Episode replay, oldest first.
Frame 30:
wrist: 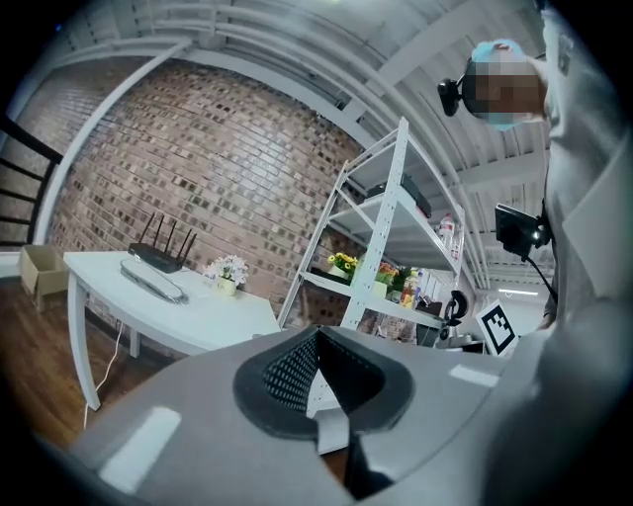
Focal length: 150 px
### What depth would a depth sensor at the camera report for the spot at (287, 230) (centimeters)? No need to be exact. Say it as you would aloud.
Ninety-nine centimetres.

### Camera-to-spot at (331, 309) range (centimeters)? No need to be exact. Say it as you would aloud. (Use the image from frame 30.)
One hundred thirteen centimetres.

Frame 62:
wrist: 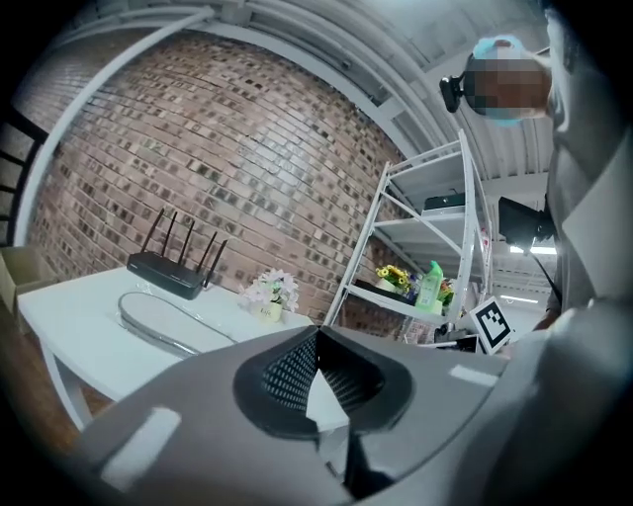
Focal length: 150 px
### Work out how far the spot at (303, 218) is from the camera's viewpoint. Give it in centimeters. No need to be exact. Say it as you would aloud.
Seventy-nine centimetres.

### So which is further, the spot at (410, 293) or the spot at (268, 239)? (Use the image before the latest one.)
The spot at (268, 239).

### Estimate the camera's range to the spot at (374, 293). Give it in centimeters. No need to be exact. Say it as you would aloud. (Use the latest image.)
Sixty-eight centimetres.

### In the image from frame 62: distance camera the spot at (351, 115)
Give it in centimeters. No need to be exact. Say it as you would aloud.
Ninety-two centimetres.

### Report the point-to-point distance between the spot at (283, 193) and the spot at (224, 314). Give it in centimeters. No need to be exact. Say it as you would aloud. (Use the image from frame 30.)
Eighty-two centimetres.

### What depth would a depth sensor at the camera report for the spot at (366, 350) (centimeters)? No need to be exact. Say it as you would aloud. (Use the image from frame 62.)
Seven centimetres.

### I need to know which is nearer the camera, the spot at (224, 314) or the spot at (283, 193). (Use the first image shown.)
The spot at (224, 314).

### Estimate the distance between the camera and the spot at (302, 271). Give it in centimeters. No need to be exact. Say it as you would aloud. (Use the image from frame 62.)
Seventy-nine centimetres.

